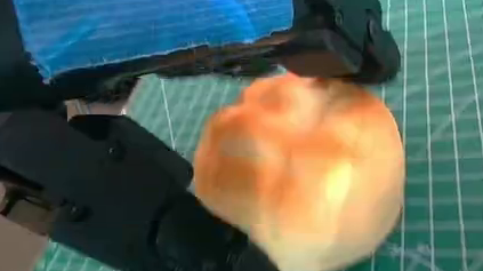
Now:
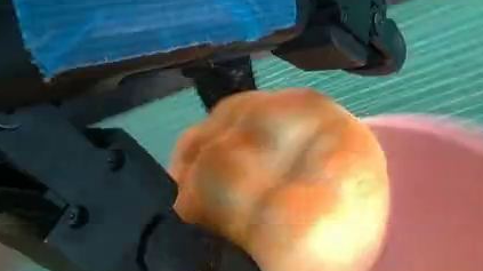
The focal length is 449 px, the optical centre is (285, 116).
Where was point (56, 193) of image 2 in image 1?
on the gripper
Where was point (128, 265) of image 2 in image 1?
on the gripper
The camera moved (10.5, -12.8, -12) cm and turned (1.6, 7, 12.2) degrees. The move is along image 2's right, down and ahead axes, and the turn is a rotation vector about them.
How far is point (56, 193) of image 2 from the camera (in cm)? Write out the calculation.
Match in image 1: it moves with the camera, so can't triangulate
Depth ≈ 7.4 cm
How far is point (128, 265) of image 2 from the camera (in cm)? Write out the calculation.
Match in image 1: it moves with the camera, so can't triangulate
Depth ≈ 8.3 cm
